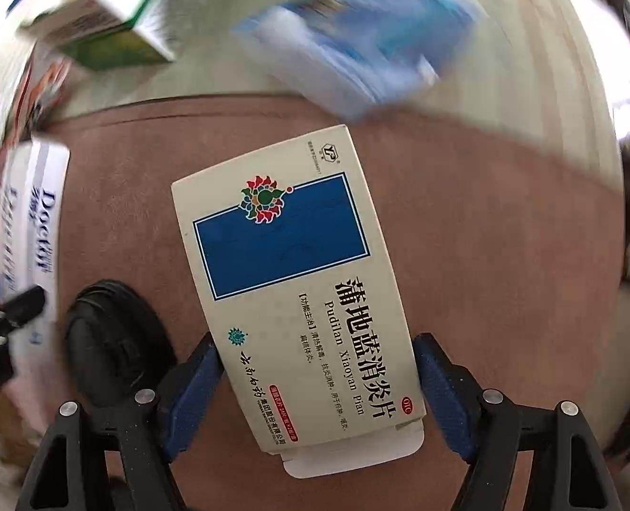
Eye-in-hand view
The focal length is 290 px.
camera-to-point at (487, 300) distance: 18.4 cm
depth at the point at (408, 238): 18.6 cm
the point at (70, 210) camera range: 19.5 cm
the point at (490, 301) range from camera: 18.4 cm
camera-to-point at (399, 215) distance: 18.6 cm
the point at (412, 130) camera range: 18.2 cm
the point at (438, 267) range from camera: 18.6 cm
spatial distance the point at (70, 210) to the point at (438, 267): 30.7 cm
